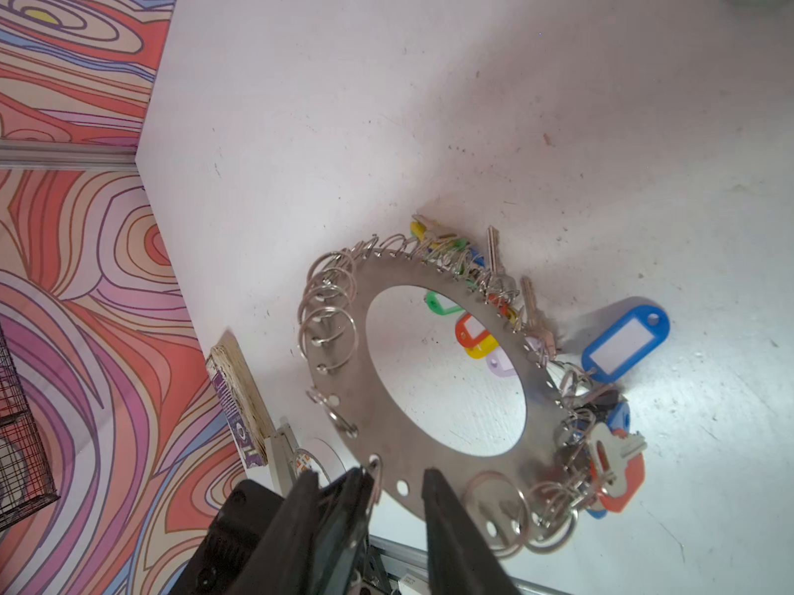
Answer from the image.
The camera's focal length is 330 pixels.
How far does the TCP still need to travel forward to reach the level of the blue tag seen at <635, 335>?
98 mm
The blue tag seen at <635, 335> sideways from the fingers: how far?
149 mm right
